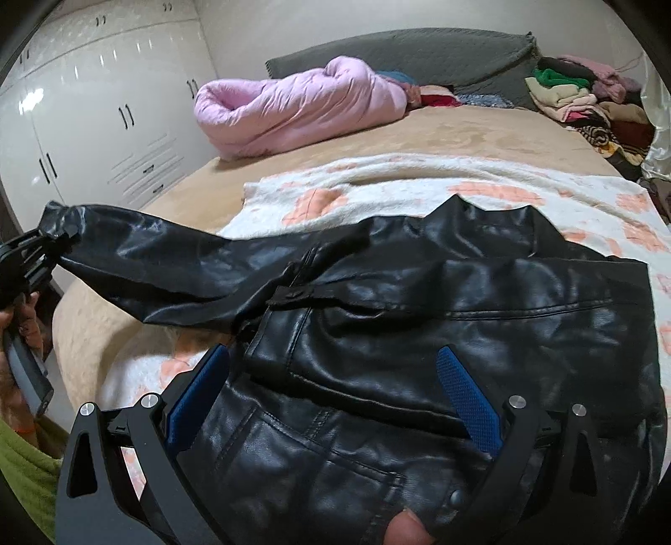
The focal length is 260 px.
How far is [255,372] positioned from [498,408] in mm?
194

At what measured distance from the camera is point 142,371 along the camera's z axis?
23.9 cm

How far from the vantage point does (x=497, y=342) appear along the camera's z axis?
0.569ft

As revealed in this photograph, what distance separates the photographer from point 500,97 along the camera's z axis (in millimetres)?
1152

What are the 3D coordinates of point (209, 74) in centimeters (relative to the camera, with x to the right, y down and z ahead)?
(-132.5, -213.2, 185.9)

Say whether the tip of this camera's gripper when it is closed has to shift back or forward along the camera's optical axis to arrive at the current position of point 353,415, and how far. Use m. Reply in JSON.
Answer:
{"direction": "forward", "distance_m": 0.044}

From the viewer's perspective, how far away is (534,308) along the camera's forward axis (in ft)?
0.562

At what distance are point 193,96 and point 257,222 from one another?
97.78 inches

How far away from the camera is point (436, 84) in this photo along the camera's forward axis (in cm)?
132.3

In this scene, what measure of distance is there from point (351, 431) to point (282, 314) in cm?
11.7

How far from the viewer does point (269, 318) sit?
0.227 meters

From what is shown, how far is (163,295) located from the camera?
25.7 cm

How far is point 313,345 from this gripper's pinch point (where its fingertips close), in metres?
0.081

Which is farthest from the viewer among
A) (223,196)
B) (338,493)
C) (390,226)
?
(223,196)

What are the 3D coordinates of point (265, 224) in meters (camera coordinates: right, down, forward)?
(-0.124, -0.092, 0.447)

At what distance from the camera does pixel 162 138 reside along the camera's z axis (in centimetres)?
166.7

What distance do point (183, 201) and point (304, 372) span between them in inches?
33.98

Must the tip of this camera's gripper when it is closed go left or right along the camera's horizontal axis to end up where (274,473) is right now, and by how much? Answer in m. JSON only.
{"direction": "left", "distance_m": 0.045}

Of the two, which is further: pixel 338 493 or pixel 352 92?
pixel 352 92

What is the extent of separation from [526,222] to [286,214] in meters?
0.393

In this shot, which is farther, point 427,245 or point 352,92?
point 352,92

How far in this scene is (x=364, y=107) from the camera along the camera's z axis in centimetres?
83.4

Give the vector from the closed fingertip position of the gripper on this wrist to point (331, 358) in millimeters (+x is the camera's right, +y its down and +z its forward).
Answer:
(-3, 29, 68)

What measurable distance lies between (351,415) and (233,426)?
0.098 metres

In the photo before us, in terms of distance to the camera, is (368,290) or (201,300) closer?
(368,290)

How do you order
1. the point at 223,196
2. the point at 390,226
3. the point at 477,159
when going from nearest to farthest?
1. the point at 390,226
2. the point at 477,159
3. the point at 223,196

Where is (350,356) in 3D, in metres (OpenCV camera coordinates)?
(0.013, 0.065, 0.198)
